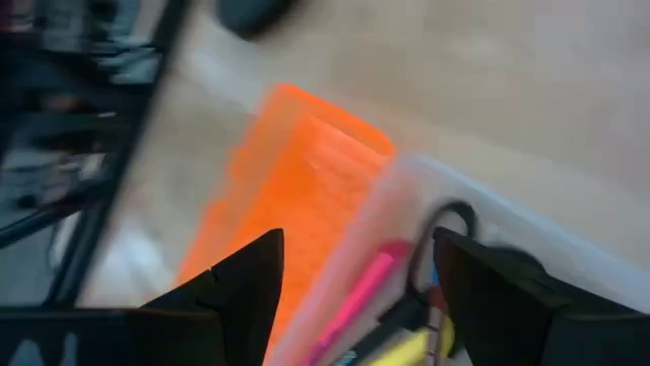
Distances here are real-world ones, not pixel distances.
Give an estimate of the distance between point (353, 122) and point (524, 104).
Around 11.4 cm, point to point.
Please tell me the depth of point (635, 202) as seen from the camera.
14.4 cm.
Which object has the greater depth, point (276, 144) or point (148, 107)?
Point (148, 107), by depth.
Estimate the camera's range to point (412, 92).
Roughly 22.6 cm.
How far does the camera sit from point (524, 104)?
I'd estimate 18.0 cm.
